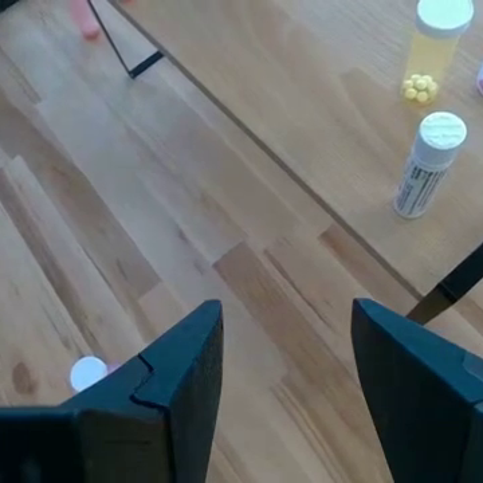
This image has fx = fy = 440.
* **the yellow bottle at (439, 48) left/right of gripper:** right
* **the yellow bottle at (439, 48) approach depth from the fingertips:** 5.8 in
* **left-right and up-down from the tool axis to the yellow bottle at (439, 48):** 3.4 in right, 2.8 in up
